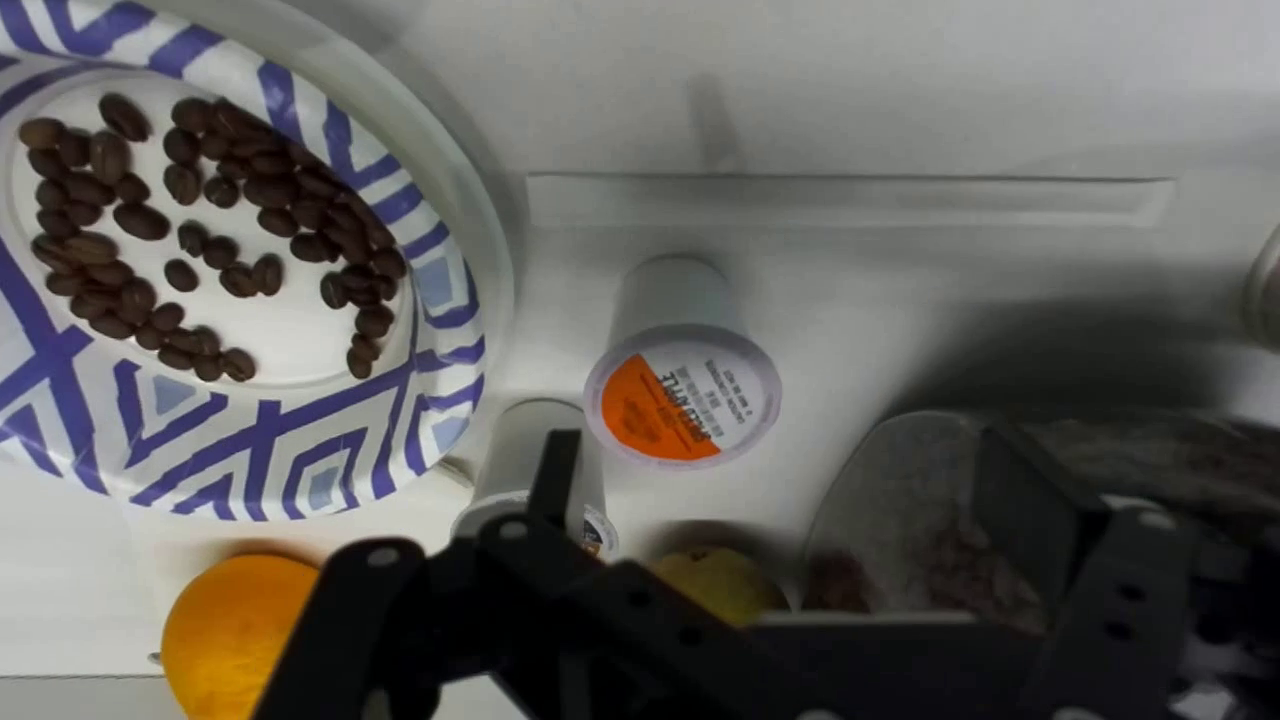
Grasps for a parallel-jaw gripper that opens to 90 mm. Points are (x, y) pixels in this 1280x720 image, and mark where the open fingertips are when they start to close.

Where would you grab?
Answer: [[554, 349], [804, 325]]

